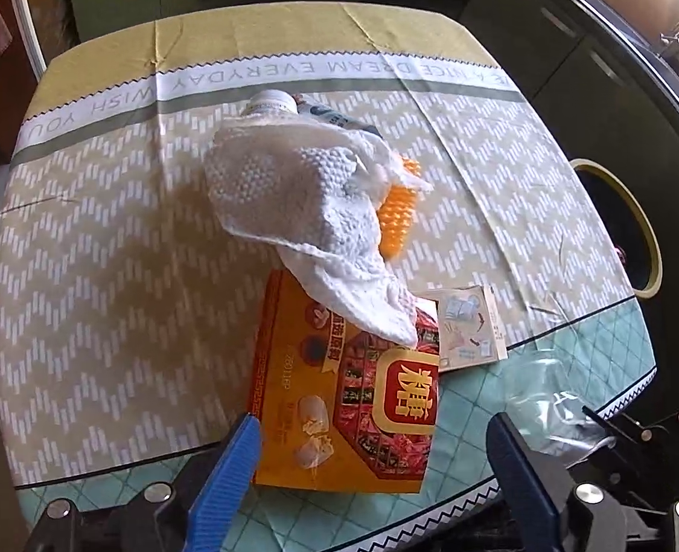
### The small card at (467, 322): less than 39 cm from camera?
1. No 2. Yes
2

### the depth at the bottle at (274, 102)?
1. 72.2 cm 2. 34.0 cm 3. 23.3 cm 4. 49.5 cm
3

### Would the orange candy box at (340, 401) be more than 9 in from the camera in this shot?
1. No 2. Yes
1

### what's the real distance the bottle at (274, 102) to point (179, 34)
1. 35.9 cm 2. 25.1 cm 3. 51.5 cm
2

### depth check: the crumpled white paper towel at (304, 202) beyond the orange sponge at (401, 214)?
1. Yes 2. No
2

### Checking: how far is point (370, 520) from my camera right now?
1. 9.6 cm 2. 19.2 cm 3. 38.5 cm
2

